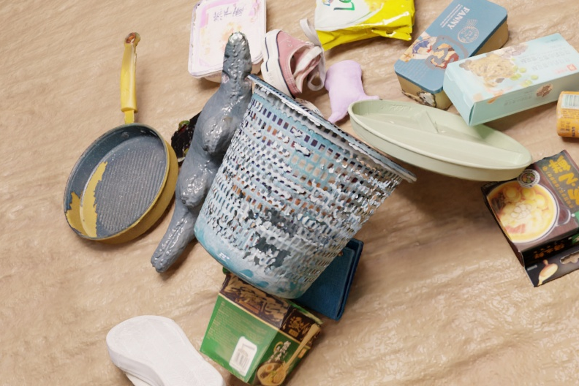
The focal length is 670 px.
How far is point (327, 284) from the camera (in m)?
0.846
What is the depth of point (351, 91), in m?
0.989
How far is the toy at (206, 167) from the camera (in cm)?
95.0
